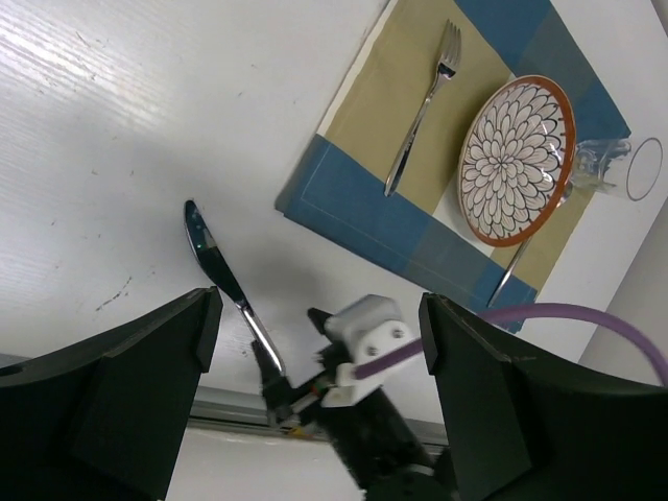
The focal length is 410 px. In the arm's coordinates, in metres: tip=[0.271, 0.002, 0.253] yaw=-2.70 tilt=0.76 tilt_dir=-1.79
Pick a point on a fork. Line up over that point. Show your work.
Fork: at (451, 47)
Going straight down, the gripper lands at: (185, 198)
Error right in the image ≈ 0.280 m
Error up in the image ≈ 0.140 m
Image right, in the arm's axes = (cos(yaw), sin(yaw)) = (cos(-2.70), sin(-2.70)) = (-0.904, -0.427)
Image up, in the arm's axes = (-sin(yaw), cos(yaw)) = (0.427, -0.904)
Move = error right × image right + error up × image up = 0.280 × (-0.904, -0.427) + 0.140 × (0.427, -0.904) = (-0.193, -0.246) m
Goal = tip + move = (0.271, 0.002) + (-0.193, -0.246) = (0.078, -0.244) m
Length of the move = √((-0.193)² + (-0.246)²) = 0.313 m
Already lined up (within 0.02 m)? 0.313 ≥ 0.02, so no
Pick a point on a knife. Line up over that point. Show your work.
Knife: at (207, 253)
Going straight down, the gripper lands at: (185, 198)
Error right in the image ≈ 0.014 m
Error up in the image ≈ -0.051 m
Image right, in the arm's axes = (cos(yaw), sin(yaw)) = (cos(-2.70), sin(-2.70)) = (-0.904, -0.427)
Image up, in the arm's axes = (-sin(yaw), cos(yaw)) = (0.427, -0.904)
Move = error right × image right + error up × image up = 0.014 × (-0.904, -0.427) + (-0.051) × (0.427, -0.904) = (-0.034, 0.040) m
Goal = tip + move = (0.271, 0.002) + (-0.034, 0.040) = (0.237, 0.042) m
Length of the move = √((-0.034)² + 0.040²) = 0.052 m
Already lined up (within 0.02 m)? 0.052 ≥ 0.02, so no
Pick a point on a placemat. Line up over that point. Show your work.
Placemat: at (413, 232)
Going straight down, the gripper lands at: (185, 198)
Error right in the image ≈ 0.254 m
Error up in the image ≈ -0.060 m
Image right, in the arm's axes = (cos(yaw), sin(yaw)) = (cos(-2.70), sin(-2.70)) = (-0.904, -0.427)
Image up, in the arm's axes = (-sin(yaw), cos(yaw)) = (0.427, -0.904)
Move = error right × image right + error up × image up = 0.254 × (-0.904, -0.427) + (-0.060) × (0.427, -0.904) = (-0.255, -0.054) m
Goal = tip + move = (0.271, 0.002) + (-0.255, -0.054) = (0.016, -0.052) m
Length of the move = √((-0.255)² + (-0.054)²) = 0.261 m
Already lined up (within 0.02 m)? 0.261 ≥ 0.02, so no
